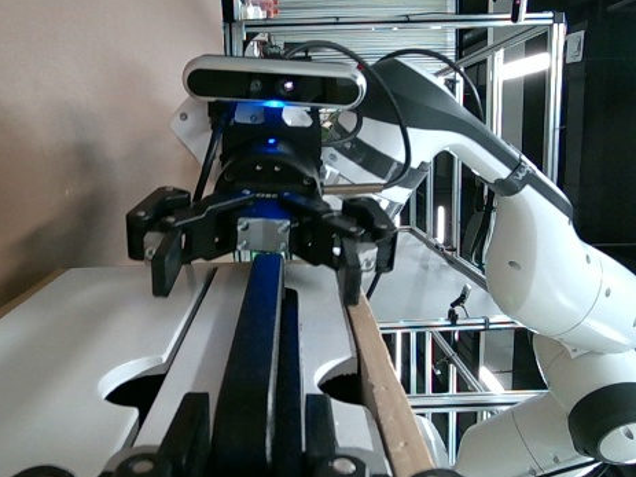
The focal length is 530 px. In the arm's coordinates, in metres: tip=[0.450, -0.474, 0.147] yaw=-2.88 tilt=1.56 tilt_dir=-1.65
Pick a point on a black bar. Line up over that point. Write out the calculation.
Black bar: at (256, 366)
Spot straight below the gripper: (255, 423)
Error right in the image ≈ -0.019 m
Error up in the image ≈ 0.003 m
Image right, in the arm's axes = (cos(yaw), sin(yaw)) = (cos(-2.88), sin(-2.88)) = (-0.966, -0.259)
Image up, in the arm's axes = (-sin(yaw), cos(yaw)) = (0.259, -0.966)
Move = error right × image right + error up × image up = -0.019 × (-0.966, -0.259) + 0.003 × (0.259, -0.966) = (0.019, 0.002) m
Goal = tip + move = (0.450, -0.474) + (0.019, 0.002) = (0.469, -0.472) m
Length of the move = √(0.019² + 0.002²) = 0.019 m
Lined up to begin with (within 0.02 m)? 0.019 < 0.02, so yes
